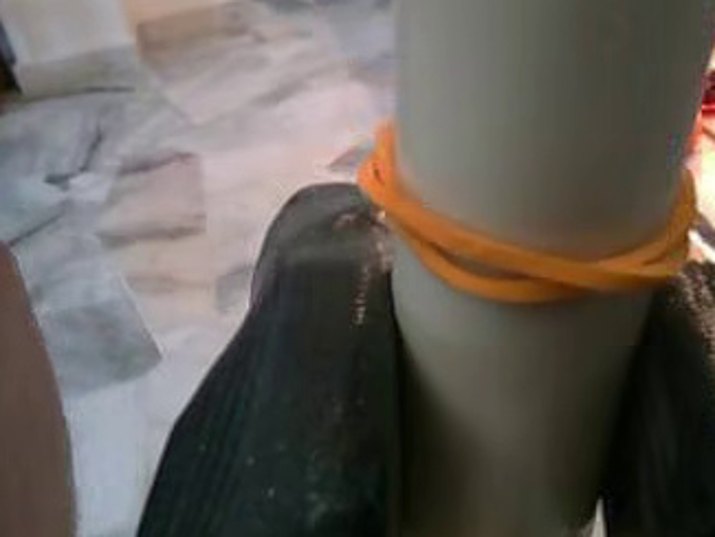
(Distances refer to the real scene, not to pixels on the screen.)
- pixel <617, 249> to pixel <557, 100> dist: 12 millimetres
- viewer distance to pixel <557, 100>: 55 millimetres
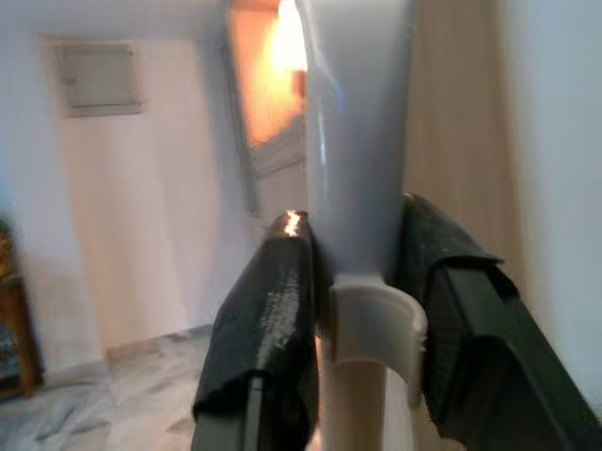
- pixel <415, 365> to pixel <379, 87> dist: 51 millimetres
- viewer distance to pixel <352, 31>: 69 millimetres
